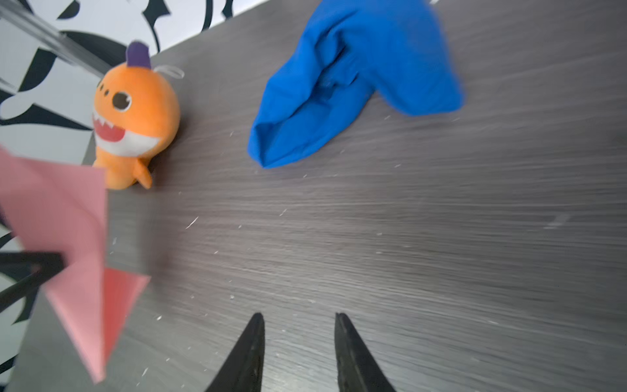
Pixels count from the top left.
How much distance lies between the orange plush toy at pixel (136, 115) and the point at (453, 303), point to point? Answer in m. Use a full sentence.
The orange plush toy at pixel (136, 115) and the point at (453, 303) sit about 0.380 m from each other.

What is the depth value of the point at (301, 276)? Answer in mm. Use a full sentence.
Relative to the camera, the point at (301, 276) sits at a depth of 203 mm.

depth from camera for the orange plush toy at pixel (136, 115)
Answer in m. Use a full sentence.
The camera sees the orange plush toy at pixel (136, 115) at a depth of 0.280 m.

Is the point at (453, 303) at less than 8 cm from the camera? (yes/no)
no

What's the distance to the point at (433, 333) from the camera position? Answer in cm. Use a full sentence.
The distance from the camera to the point at (433, 333) is 15.1 cm.

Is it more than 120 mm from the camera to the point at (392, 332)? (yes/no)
yes

